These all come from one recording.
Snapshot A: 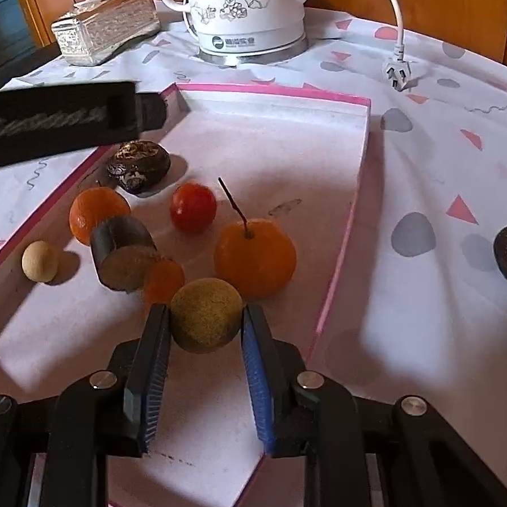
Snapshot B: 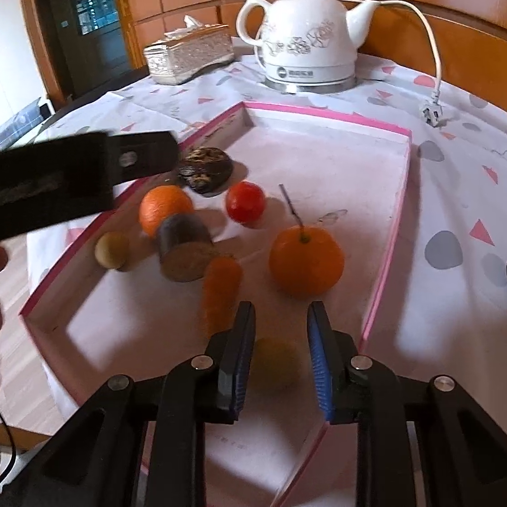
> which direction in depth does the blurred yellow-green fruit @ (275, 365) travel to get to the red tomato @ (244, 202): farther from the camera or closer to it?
farther
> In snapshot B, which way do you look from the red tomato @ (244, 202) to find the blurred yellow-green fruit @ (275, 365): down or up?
down
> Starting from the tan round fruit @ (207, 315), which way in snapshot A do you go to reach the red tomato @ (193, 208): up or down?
up
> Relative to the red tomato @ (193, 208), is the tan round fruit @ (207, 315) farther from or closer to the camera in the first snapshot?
closer
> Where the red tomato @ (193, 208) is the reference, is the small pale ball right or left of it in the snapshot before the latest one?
left
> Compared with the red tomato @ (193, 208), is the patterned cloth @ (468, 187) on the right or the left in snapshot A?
right
